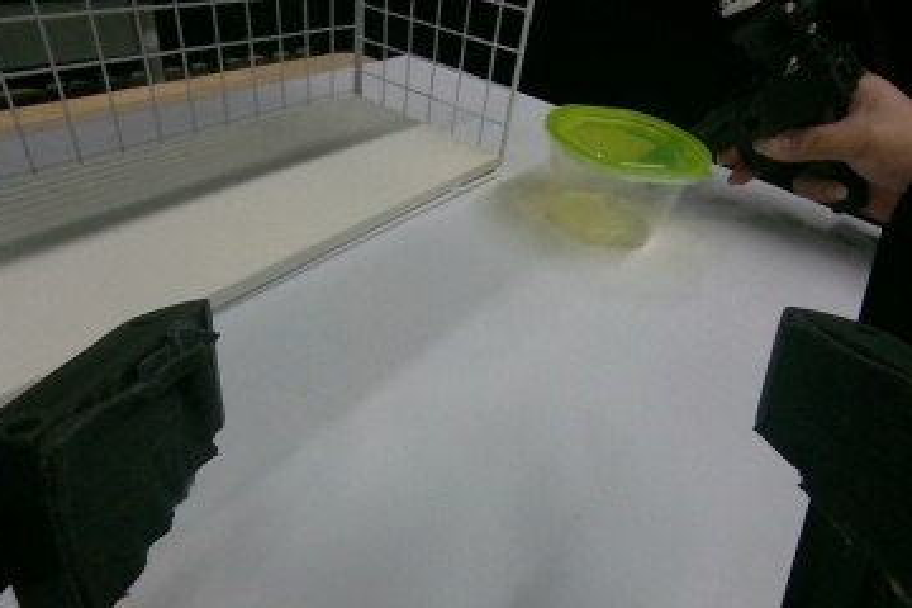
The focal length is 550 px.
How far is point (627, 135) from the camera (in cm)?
36.5
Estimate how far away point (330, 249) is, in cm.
30.4
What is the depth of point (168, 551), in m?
0.17
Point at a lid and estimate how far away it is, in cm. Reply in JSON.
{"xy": [627, 143], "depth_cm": 35.9}
